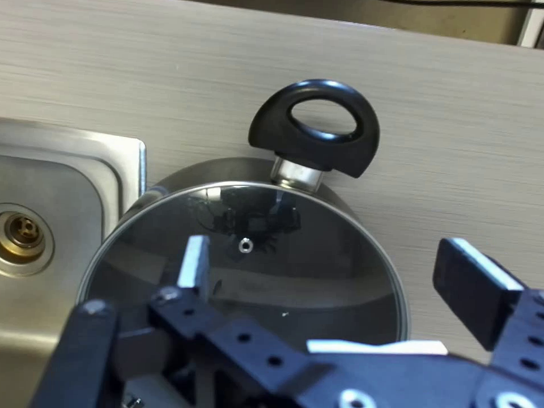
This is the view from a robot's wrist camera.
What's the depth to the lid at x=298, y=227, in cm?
Around 30.0 centimetres.
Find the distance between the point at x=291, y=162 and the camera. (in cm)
Around 26.8 centimetres.
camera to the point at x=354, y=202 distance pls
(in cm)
Around 39.2 centimetres.
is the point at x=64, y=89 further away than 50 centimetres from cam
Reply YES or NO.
NO.
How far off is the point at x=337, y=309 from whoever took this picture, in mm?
Around 327 millimetres.
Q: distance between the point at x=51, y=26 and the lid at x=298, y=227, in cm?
Around 25.7 centimetres.
